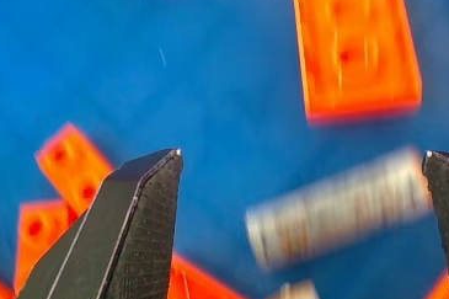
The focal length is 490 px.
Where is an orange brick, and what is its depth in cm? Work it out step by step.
Position in the image: (353, 9)
Endpoints: (296, 20), (404, 6)
Apparent size = √((404 − 296)² + (20 − 6)²) = 109 px
Physical size ≈ 3.2 cm
Distance from the camera = focal length × physical size ÷ apparent size = 490 × 3.2 ÷ 109 = 14.4 cm
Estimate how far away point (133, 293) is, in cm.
6.9
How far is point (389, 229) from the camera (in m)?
0.130
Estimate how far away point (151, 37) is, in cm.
16.9
